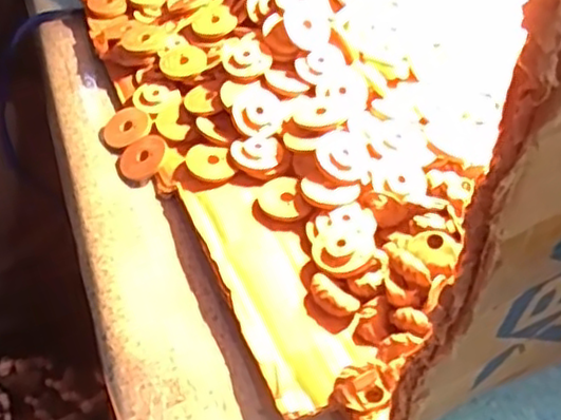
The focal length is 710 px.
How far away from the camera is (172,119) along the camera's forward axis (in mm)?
393

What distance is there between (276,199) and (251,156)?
0.100 ft

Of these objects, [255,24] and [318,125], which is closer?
[318,125]

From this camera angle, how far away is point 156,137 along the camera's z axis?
0.38 m

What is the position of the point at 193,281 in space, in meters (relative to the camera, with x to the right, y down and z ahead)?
(-0.040, 0.033, 0.326)

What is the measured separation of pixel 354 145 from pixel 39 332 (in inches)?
13.23

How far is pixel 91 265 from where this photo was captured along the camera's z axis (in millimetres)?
329

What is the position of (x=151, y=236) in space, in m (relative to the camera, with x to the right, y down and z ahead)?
(-0.063, 0.013, 0.345)

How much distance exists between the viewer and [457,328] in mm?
197

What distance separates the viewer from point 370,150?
35.9 cm

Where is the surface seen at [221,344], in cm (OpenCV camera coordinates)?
(-2.5, 5.7, 30.1)

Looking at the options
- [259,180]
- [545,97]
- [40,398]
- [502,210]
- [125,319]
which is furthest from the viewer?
[40,398]

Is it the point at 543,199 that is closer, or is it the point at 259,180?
the point at 543,199

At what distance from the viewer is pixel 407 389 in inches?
9.19

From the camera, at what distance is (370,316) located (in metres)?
0.30

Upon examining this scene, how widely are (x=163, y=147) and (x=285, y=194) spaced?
7.6cm

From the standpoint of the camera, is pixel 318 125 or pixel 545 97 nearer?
pixel 545 97

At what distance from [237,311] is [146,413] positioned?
5.5 centimetres

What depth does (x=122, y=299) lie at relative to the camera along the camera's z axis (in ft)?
1.04

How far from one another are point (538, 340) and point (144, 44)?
0.28m

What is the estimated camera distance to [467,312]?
0.19 meters

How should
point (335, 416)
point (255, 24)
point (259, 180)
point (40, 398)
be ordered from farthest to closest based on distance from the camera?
1. point (40, 398)
2. point (255, 24)
3. point (259, 180)
4. point (335, 416)

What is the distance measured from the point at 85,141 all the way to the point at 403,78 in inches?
7.19
